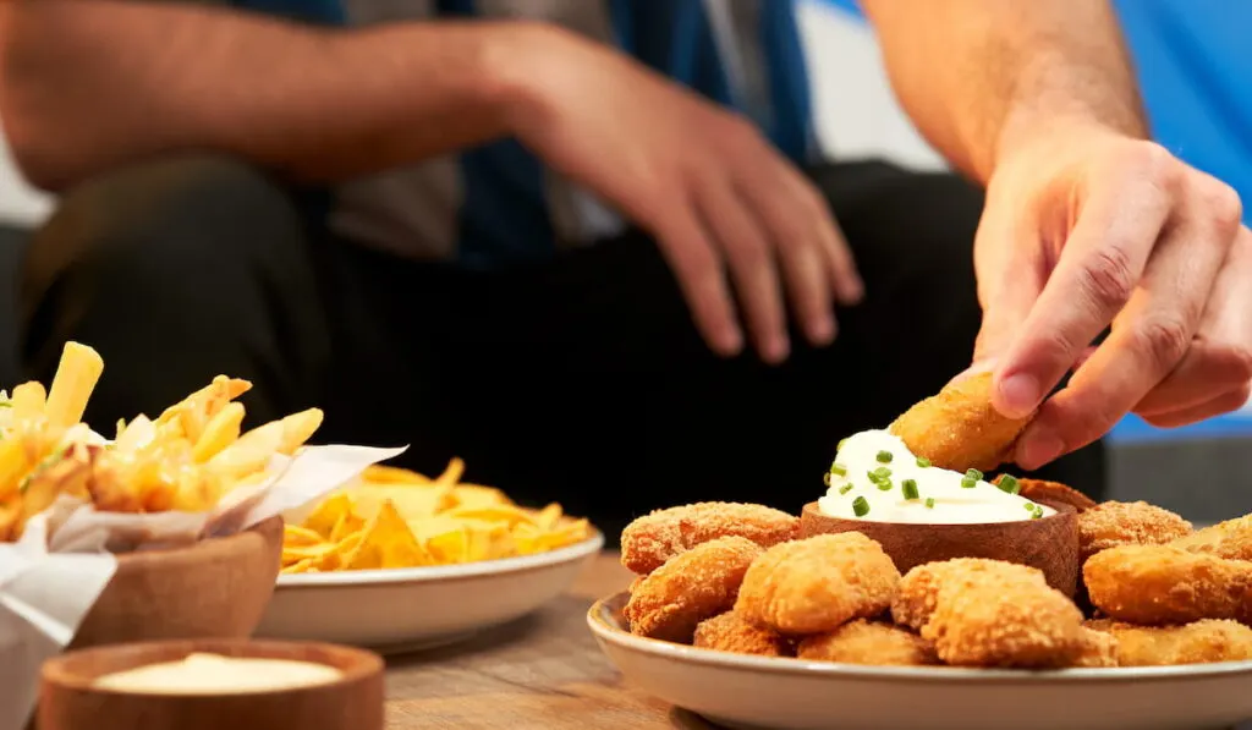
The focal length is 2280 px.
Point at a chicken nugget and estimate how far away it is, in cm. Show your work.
Position in the image: (992, 614)
Opposite edges: (899, 591), (1089, 638)
Apparent size = sqrt((1089 - 899)**2 + (638 - 591)**2) = 196 px
Real size ~ 5.6 cm
Distance from the camera = focal length * real size / apparent size = 2280 * 5.6 / 196 = 65.1 cm
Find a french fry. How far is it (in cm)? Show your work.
Position in the image: (72, 384)
Opposite edges: (58, 424), (87, 346)
Apparent size = sqrt((87 - 58)**2 + (424 - 346)**2) = 83 px
Real size ~ 2.6 cm
Distance from the camera = focal length * real size / apparent size = 2280 * 2.6 / 83 = 71.4 cm
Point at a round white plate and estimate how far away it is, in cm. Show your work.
Position in the image: (419, 600)
Opposite edges: (262, 623), (603, 544)
Apparent size = sqrt((603 - 262)**2 + (623 - 544)**2) = 350 px
Real size ~ 12.5 cm
Distance from the camera = focal length * real size / apparent size = 2280 * 12.5 / 350 = 81.4 cm
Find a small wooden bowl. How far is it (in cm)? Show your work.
Position in the image: (971, 539)
Opposite edges: (800, 527), (1076, 550)
Apparent size = sqrt((1076 - 800)**2 + (550 - 527)**2) = 277 px
Real size ~ 8.7 cm
Distance from the camera = focal length * real size / apparent size = 2280 * 8.7 / 277 = 71.6 cm
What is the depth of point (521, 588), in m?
0.853
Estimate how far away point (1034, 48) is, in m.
1.140
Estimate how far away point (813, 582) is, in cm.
67.2
